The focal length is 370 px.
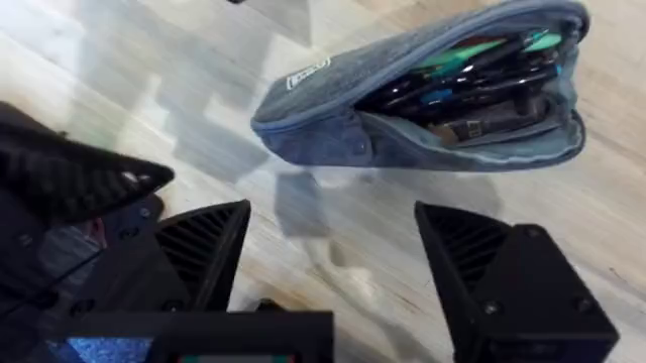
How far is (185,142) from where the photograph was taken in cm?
34.4

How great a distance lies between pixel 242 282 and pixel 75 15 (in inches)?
11.62

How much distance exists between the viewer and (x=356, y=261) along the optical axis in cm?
33.8

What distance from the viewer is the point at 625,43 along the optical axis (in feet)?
0.904

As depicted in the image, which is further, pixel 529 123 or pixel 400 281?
pixel 400 281

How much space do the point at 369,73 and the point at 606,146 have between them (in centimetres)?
20.8

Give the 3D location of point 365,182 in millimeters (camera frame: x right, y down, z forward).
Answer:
(34, 5, 324)

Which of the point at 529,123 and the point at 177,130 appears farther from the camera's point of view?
the point at 177,130

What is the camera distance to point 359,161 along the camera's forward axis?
0.293 metres

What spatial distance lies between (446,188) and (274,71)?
0.588ft

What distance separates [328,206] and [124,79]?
0.223m

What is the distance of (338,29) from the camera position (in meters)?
0.306

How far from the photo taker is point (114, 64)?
0.342 m

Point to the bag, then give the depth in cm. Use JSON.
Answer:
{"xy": [424, 96], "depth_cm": 26.4}

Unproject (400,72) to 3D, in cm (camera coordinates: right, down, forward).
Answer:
(4.2, -6.1, 21.4)

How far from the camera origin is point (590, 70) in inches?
11.11

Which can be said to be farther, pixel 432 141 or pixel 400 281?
pixel 400 281

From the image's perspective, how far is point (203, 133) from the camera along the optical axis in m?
0.340
